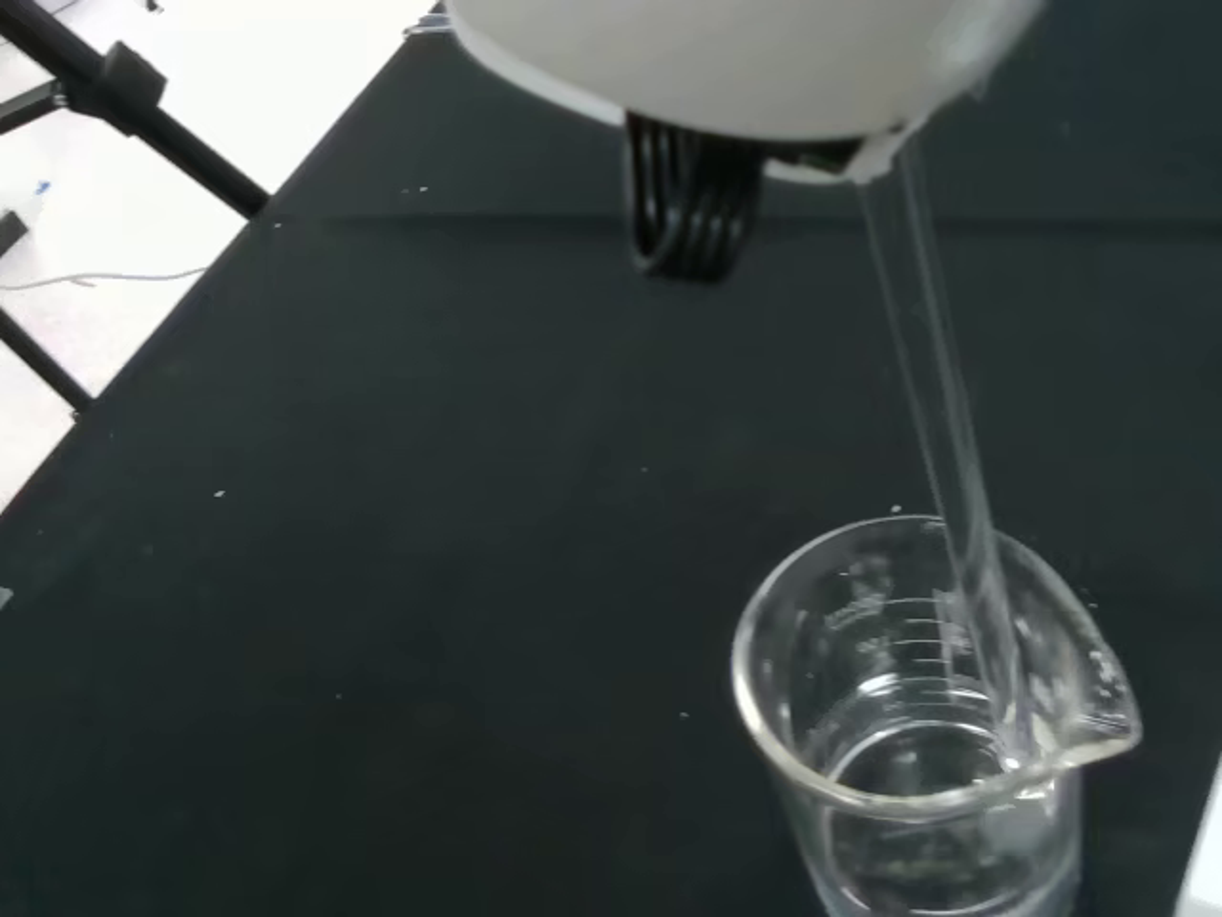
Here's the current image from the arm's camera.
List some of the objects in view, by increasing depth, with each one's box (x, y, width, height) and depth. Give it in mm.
clear glass beaker: [733, 516, 407, 401], 279 mm
black metal tripod: [0, 0, 269, 413], 580 mm

